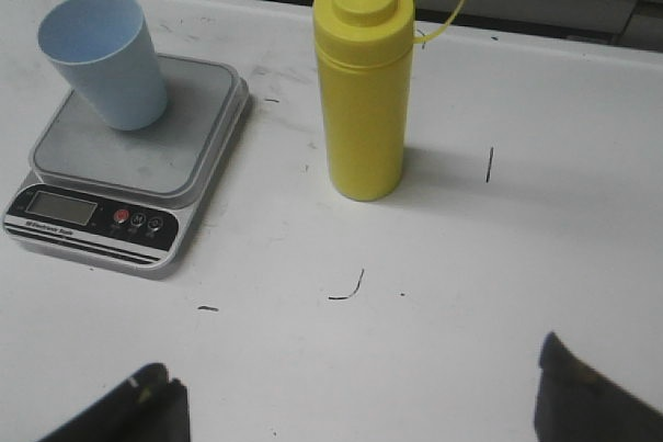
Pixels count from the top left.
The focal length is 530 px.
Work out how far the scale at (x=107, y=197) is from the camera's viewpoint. ~0.429 metres
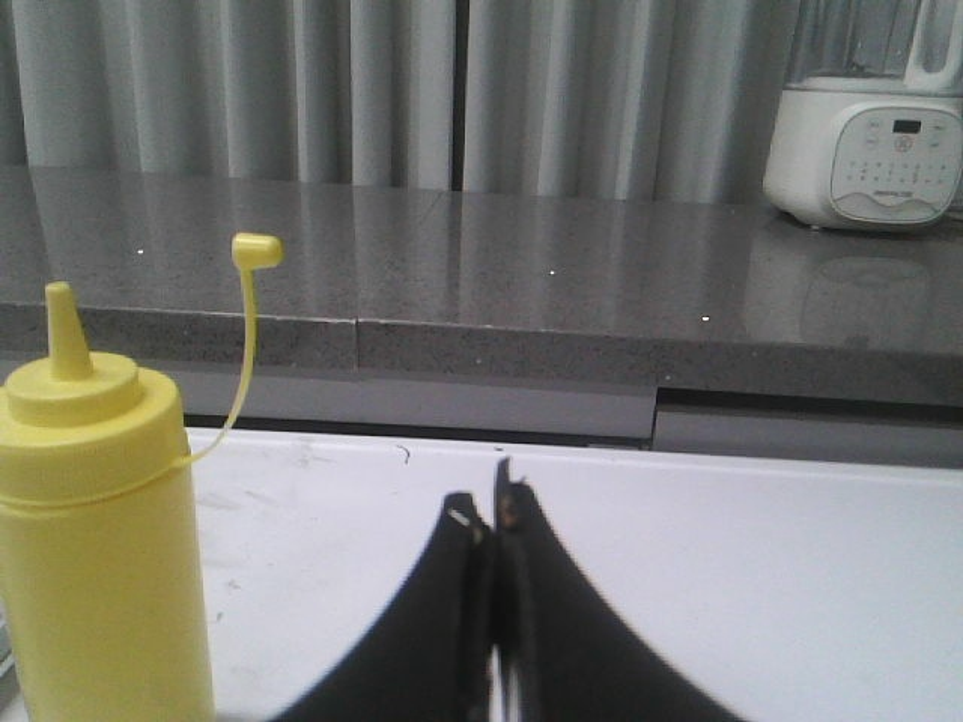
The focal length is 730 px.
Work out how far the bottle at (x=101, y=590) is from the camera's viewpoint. ~0.233 metres
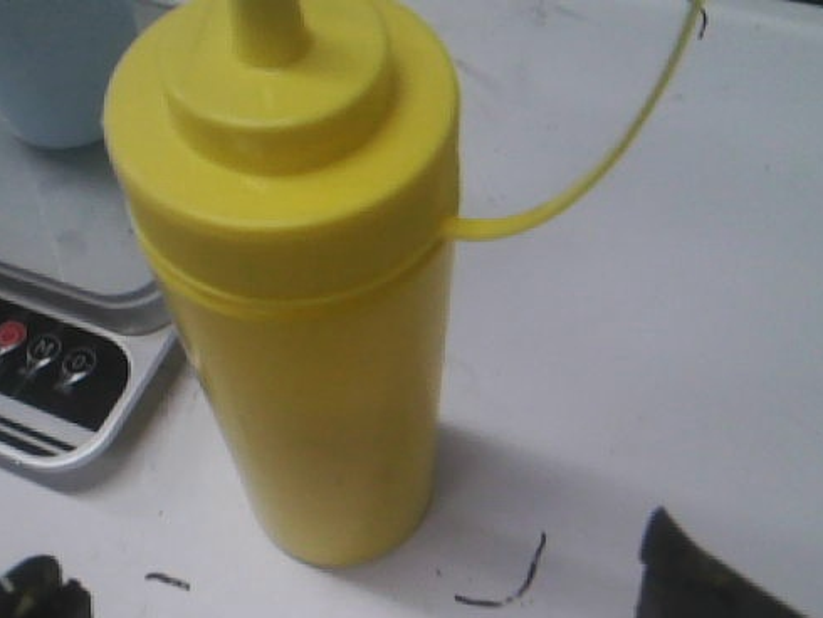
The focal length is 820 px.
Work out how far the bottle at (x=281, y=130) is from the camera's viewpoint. ~0.123 metres
